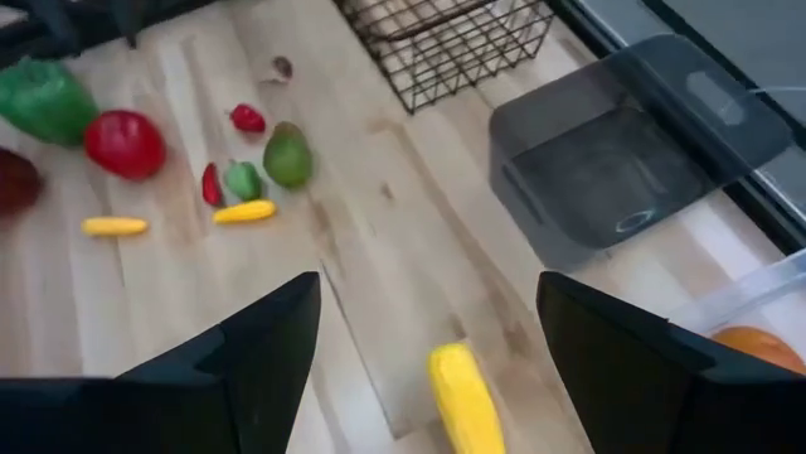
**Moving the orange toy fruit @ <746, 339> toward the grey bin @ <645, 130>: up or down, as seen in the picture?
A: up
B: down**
A

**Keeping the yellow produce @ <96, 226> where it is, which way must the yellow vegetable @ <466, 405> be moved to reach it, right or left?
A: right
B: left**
B

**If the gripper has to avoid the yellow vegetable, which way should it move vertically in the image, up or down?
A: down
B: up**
B

